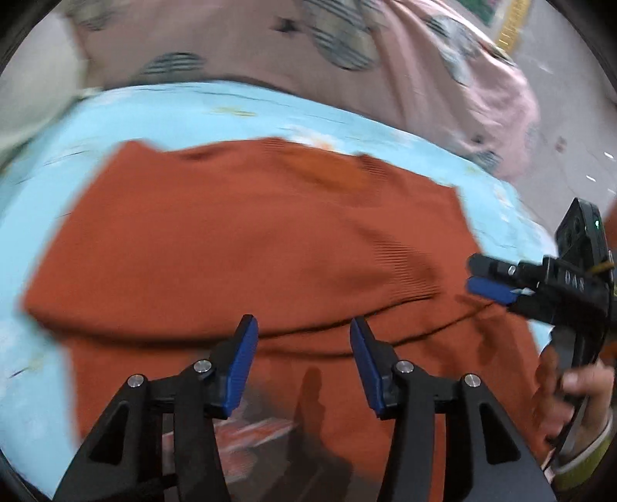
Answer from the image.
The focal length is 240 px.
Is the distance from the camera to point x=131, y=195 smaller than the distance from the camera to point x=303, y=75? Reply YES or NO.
YES.
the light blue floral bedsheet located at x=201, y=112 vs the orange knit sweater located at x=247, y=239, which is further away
The light blue floral bedsheet.
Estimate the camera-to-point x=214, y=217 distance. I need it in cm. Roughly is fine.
16 cm.
